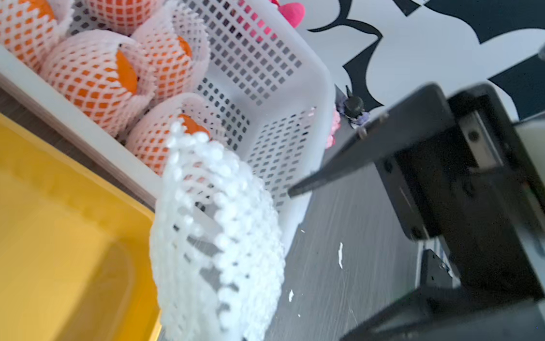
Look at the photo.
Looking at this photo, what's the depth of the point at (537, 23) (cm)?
Roughly 54.5cm from the viewpoint.
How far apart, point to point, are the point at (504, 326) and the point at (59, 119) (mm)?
Best guess: 237mm.
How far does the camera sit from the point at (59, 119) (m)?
That's 0.176m.
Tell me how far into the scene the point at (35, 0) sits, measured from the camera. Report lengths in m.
I'd estimate 0.203m.
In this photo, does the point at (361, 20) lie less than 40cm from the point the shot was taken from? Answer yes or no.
No.
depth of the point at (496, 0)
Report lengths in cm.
Around 53.7cm.
